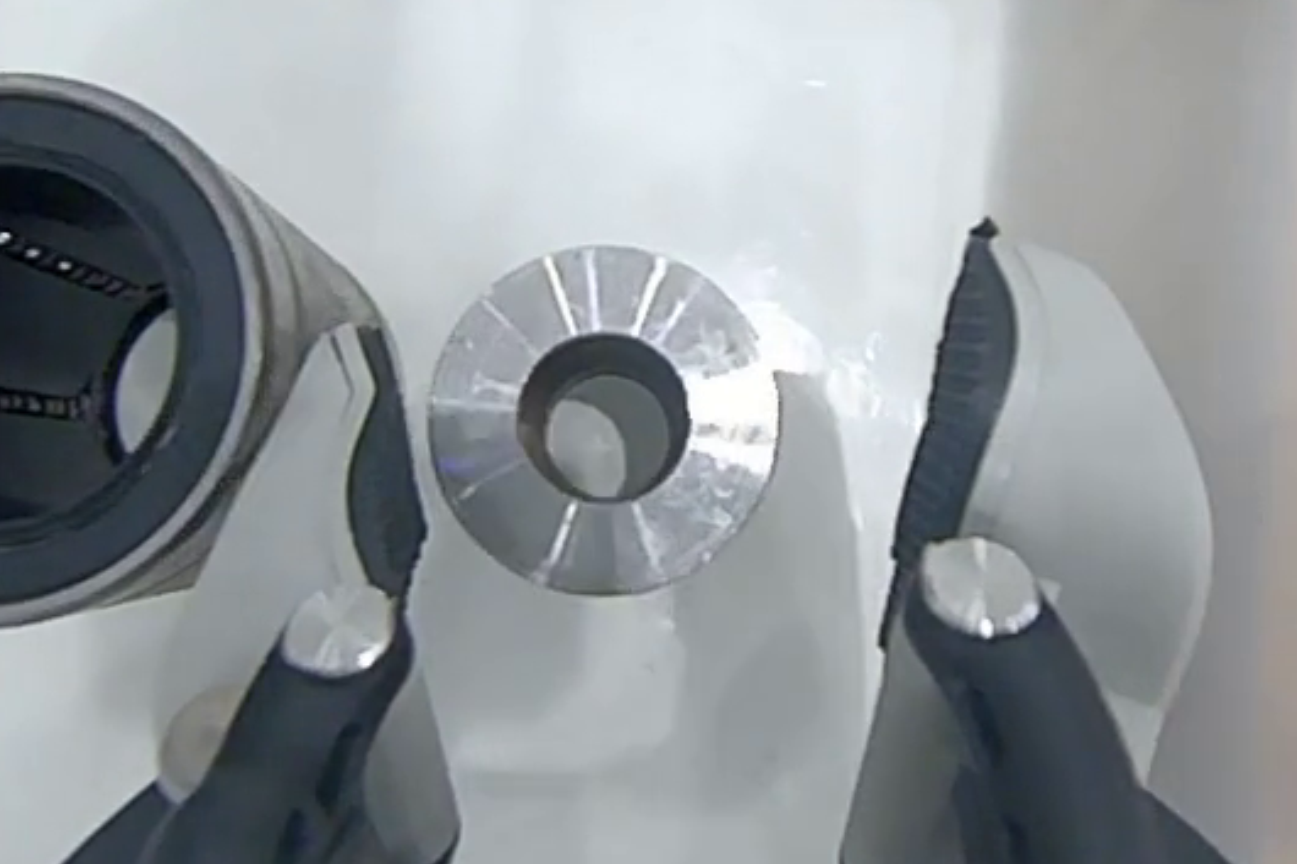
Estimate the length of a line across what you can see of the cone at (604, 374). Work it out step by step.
Physical size ≈ 3.8 cm
Endpoints: (604, 245), (604, 598)
Size in the image = 598 - 245 = 353 px
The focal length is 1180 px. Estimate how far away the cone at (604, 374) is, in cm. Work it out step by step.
Depth = focal length * physical size / size in the image = 1180 * 3.8 / 353 = 12.7 cm
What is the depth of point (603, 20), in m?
0.186
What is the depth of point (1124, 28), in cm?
15.7
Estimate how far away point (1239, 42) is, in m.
0.125
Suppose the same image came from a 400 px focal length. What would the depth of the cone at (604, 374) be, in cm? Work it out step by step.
Depth = focal length * physical size / size in the image = 400 * 3.8 / 353 = 4.3 cm
